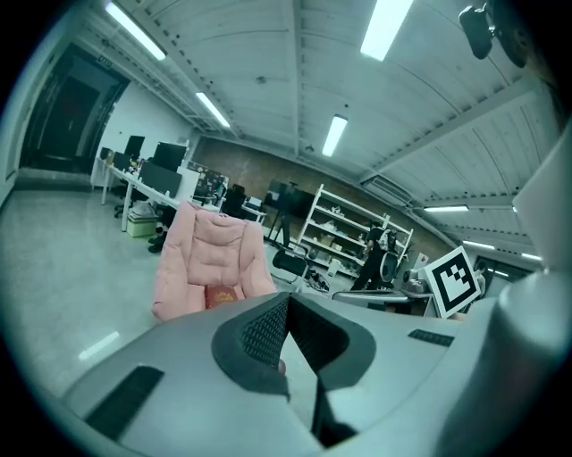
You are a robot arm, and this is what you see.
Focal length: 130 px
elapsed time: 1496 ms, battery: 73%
Please tell me the depth of the point at (385, 165) as seen from the camera. Use m. Use a full sentence. -> The estimated depth of the point at (385, 165) from the camera is 2.35 metres.
Give me the range from the camera to the point at (170, 164). Use m. Use a full sentence. -> The point at (170, 164) is at a depth of 1.11 metres.
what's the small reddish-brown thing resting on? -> it's resting on the seat of the padded chair.
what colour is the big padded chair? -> the big padded chair is pink.
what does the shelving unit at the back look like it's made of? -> probably metal
Which has more distance from the camera: the point at (187, 145) or the point at (226, 151)? Use a full sentence. -> Between the point at (226, 151) and the point at (187, 145), the one lying at greater depth is the point at (226, 151).
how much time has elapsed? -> 1496 ms have elapsed.
Depth-wise, the chair near (210, 260) or the point at (344, 286): which comes first? Use a full sentence. -> Measured from the camera, the closer of the chair near (210, 260) and the point at (344, 286) is the chair near (210, 260).
